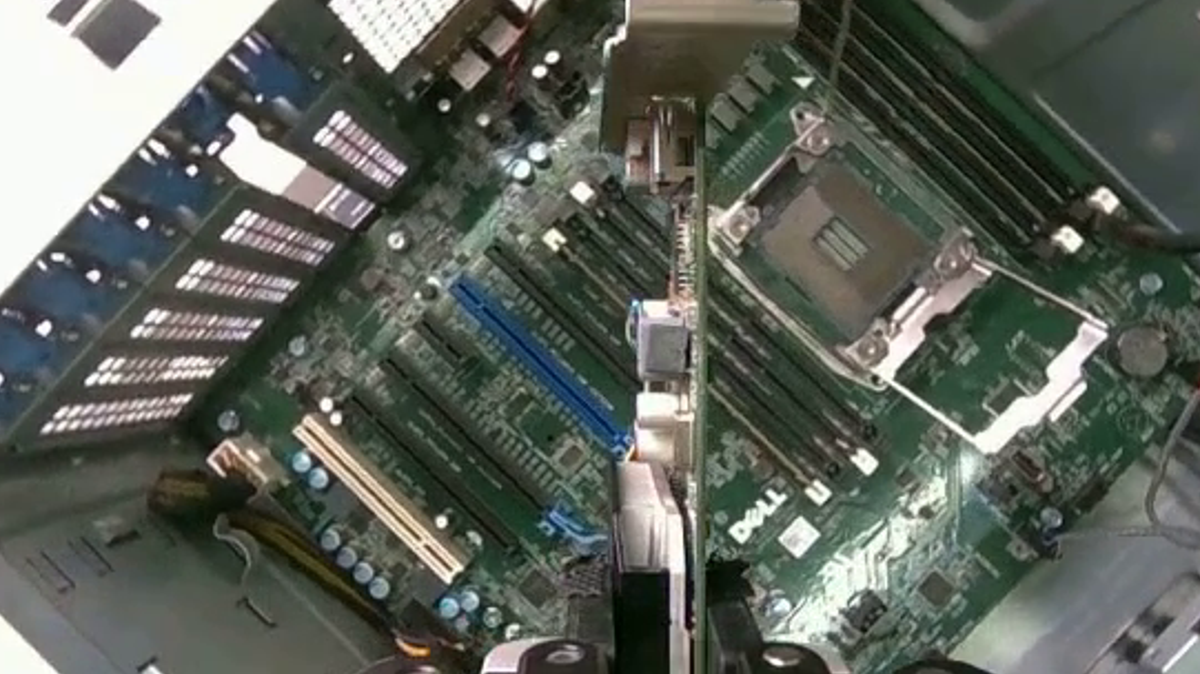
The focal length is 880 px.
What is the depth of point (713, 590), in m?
0.14
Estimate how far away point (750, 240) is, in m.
0.34
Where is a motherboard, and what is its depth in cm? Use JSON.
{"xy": [941, 366], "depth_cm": 34.5}
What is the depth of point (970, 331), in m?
0.34
